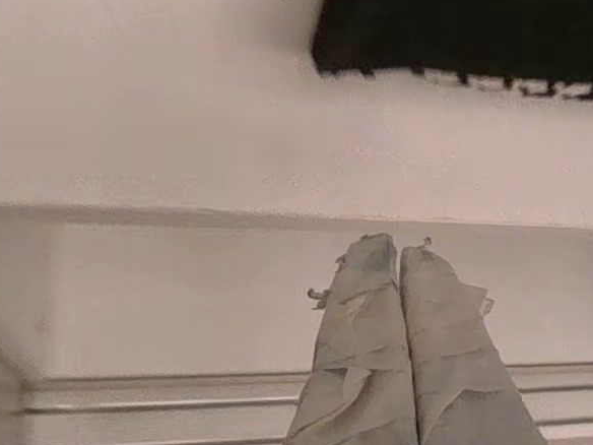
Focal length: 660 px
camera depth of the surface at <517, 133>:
33.4 centimeters
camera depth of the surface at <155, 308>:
71.8 centimeters
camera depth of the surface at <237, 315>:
73.8 centimeters
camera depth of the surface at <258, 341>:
73.2 centimeters
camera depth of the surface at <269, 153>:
29.7 centimeters
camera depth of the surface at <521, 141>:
33.2 centimeters
